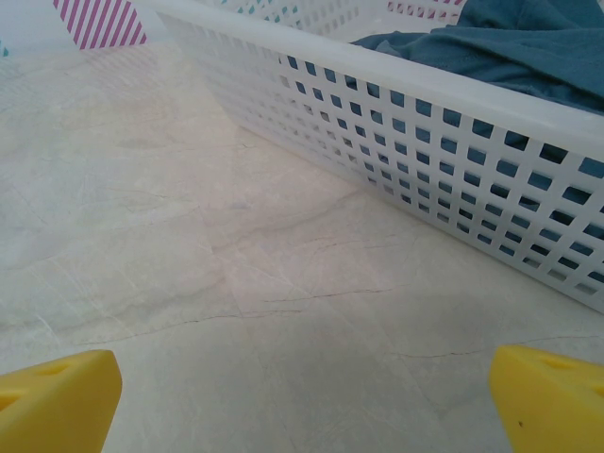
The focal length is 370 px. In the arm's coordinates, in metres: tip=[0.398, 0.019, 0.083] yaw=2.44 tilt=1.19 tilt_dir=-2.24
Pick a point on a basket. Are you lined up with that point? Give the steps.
Basket: pixel (497, 165)
Where the gripper would land, going straight down: (320, 436)
Gap right in the image ~ 0.073 m
Gap up in the image ~ 0.072 m
Image right, in the arm's axes = (cos(yaw), sin(yaw)) = (cos(2.44), sin(2.44)) = (-0.764, 0.645)
Image up, in the arm's axes = (-sin(yaw), cos(yaw)) = (-0.645, -0.764)
Move = gap right * image right + gap up * image up = 0.073 * (-0.764, 0.645) + 0.072 * (-0.645, -0.764) = (-0.102, -0.008) m
New position = tip + move = (0.398, 0.019) + (-0.102, -0.008) = (0.296, 0.011) m
Length of the move = sqrt((-0.102)**2 + (-0.008)**2) = 0.102 m
Lined up (within 0.02 m)? 0.102 >= 0.02, so no
